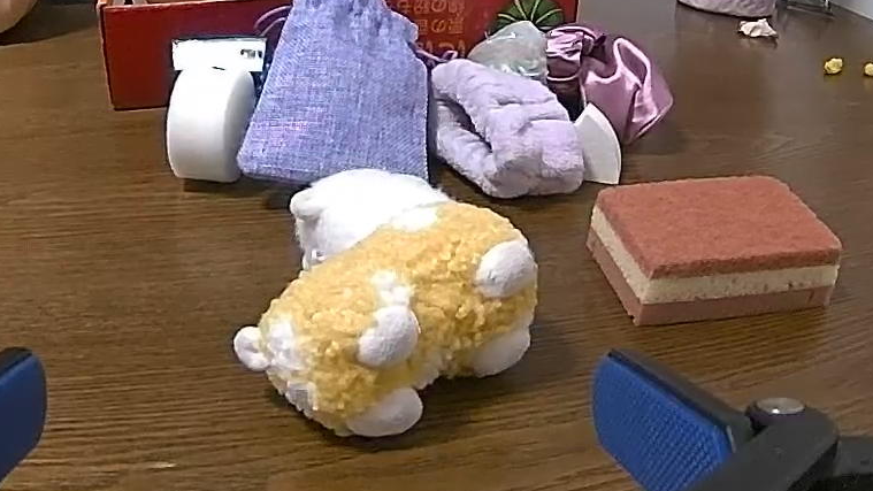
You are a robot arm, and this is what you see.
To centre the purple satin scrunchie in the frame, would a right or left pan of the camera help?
right

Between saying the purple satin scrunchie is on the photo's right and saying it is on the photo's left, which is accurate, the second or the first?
the first

